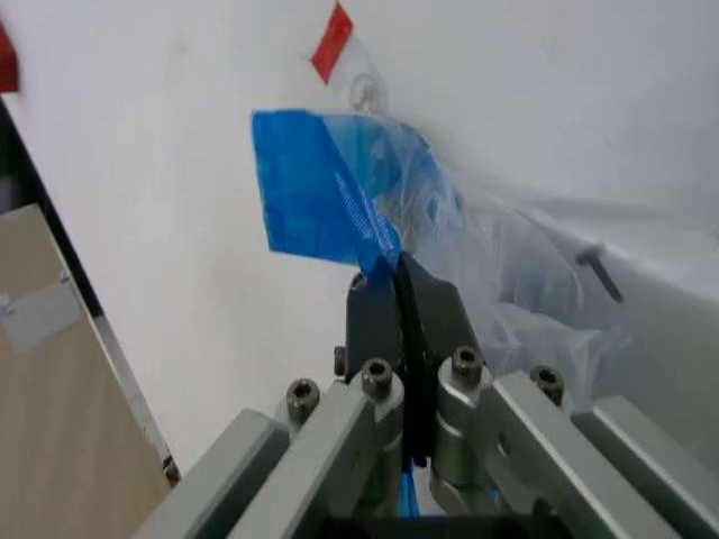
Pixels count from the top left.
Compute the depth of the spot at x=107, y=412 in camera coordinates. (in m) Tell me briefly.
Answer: Estimated at 1.855 meters.
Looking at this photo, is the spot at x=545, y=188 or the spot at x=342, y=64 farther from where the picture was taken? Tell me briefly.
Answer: Looks like the spot at x=342, y=64.
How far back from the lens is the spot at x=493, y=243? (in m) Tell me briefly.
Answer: Maybe 0.271 meters.
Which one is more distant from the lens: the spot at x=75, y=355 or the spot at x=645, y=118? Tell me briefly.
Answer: That's the spot at x=75, y=355.
